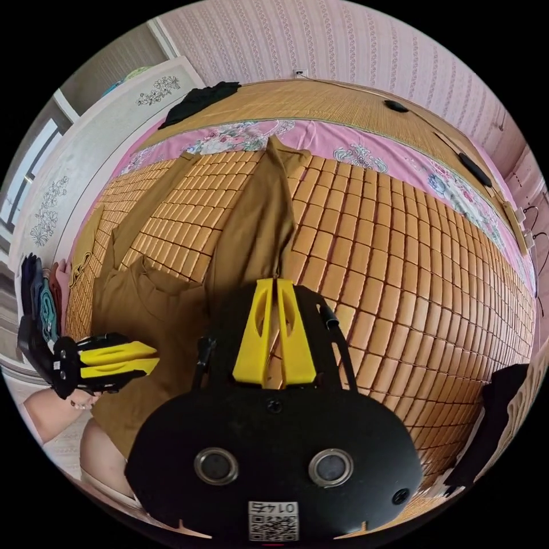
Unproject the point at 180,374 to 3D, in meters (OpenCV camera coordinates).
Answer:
(-0.124, 0.122, 0.170)

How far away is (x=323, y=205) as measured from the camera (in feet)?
0.642

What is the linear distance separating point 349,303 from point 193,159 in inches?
16.95

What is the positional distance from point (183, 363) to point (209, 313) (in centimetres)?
7.9

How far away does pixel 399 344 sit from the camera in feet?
0.446

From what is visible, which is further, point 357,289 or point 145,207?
point 145,207

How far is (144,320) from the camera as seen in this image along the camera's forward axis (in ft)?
0.643

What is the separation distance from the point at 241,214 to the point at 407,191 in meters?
0.261

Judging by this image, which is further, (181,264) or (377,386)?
(181,264)

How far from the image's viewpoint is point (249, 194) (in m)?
0.218

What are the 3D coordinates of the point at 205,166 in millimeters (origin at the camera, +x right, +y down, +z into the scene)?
(-146, -243, 272)

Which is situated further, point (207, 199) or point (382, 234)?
point (207, 199)

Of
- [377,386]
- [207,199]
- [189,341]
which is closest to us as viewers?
[377,386]

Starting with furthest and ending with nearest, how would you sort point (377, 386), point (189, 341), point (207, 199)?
point (207, 199), point (189, 341), point (377, 386)

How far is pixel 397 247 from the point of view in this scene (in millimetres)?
163

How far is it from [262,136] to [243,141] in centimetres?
4.2

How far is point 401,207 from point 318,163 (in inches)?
5.75

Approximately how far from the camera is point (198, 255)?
0.207 metres

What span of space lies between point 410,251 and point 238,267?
0.218 m

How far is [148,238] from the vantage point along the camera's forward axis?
24.3cm

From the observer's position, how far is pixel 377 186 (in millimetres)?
189

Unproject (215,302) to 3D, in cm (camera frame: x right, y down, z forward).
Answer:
(-6.9, 2.5, 18.0)

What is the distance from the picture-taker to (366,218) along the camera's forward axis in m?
0.180
